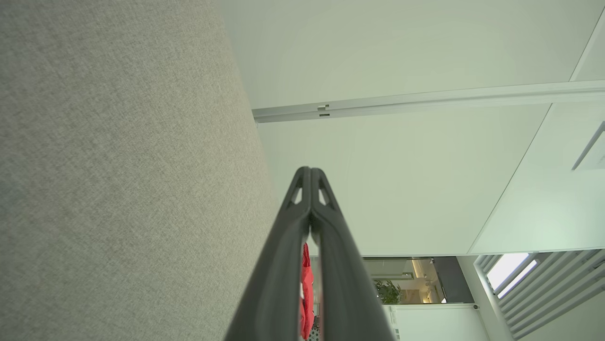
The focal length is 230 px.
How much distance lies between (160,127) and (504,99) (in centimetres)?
89.0

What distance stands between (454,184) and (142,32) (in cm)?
106.9

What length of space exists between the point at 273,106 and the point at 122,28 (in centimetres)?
58.7

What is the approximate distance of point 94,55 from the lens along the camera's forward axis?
13.4 centimetres

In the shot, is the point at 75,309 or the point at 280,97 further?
the point at 280,97

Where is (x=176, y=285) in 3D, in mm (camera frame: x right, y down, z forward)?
(-110, 108, 197)

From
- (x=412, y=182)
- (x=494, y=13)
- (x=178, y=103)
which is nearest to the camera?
(x=178, y=103)

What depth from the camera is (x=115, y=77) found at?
148mm

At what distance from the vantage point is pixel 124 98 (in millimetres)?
154

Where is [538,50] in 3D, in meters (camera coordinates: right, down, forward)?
(0.639, -0.300, 0.585)

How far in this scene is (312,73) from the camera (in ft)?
2.16

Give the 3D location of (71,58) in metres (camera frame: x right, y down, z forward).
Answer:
(-0.129, -0.057, 0.121)

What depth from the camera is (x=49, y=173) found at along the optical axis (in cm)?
11.2

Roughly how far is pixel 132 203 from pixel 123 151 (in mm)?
37

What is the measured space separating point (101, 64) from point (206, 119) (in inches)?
4.46

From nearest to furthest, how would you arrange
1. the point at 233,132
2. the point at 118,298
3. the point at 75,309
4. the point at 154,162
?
the point at 75,309, the point at 118,298, the point at 154,162, the point at 233,132

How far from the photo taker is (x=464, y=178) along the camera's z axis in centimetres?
89.4

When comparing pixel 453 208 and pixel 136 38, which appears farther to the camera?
pixel 453 208

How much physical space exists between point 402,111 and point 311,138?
0.30m

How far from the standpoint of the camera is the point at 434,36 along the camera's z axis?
58.1 cm

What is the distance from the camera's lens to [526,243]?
1142mm

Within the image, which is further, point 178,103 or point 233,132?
point 233,132

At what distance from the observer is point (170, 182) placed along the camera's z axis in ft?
0.64
